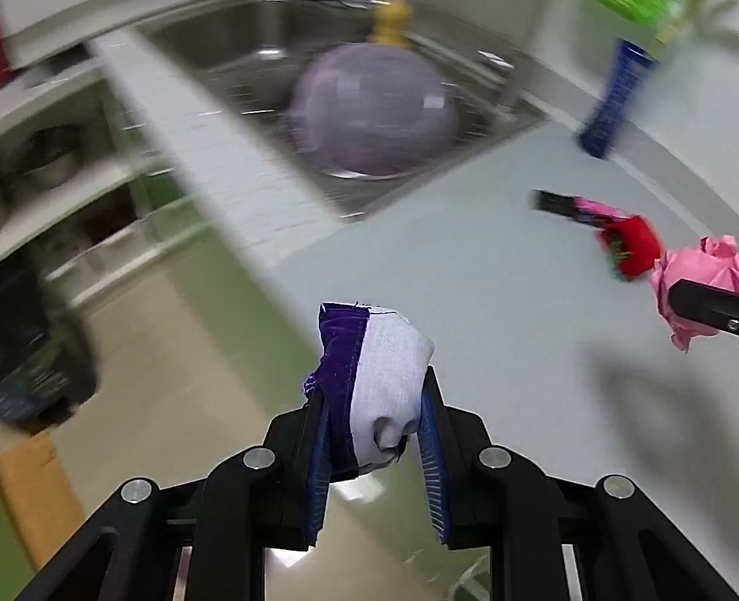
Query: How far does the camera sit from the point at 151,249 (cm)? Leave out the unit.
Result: 121.3
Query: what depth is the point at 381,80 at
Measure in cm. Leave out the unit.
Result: 42.6
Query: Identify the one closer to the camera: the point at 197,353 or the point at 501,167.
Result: point at 501,167
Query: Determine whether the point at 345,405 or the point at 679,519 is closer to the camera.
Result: point at 345,405
